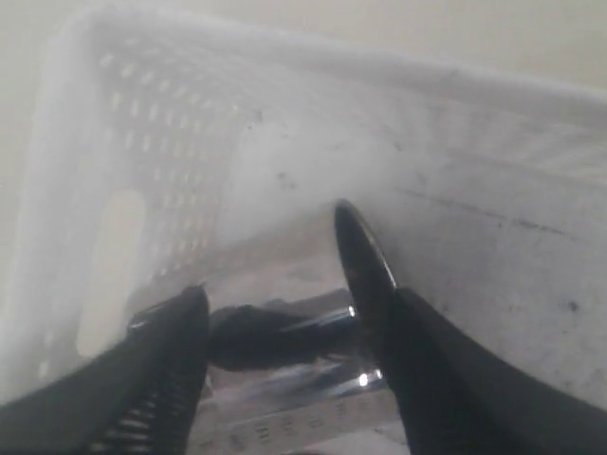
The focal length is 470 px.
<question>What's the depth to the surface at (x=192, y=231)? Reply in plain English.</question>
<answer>Seen from the camera, the surface at (x=192, y=231) lies at a depth of 18.5 cm.</answer>
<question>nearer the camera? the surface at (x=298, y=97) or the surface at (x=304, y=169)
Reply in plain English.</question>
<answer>From the camera's viewpoint, the closer of the surface at (x=298, y=97) and the surface at (x=304, y=169) is the surface at (x=298, y=97).</answer>
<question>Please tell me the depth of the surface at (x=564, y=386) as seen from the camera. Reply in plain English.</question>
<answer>Measured from the camera, the surface at (x=564, y=386) is 16.6 cm away.</answer>
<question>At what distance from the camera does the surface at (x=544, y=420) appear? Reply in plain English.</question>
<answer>From the viewpoint of this photo, the surface at (x=544, y=420) is 6.0 cm away.</answer>
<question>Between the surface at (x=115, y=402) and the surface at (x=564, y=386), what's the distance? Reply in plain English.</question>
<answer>The surface at (x=115, y=402) and the surface at (x=564, y=386) are 16.0 cm apart.</answer>
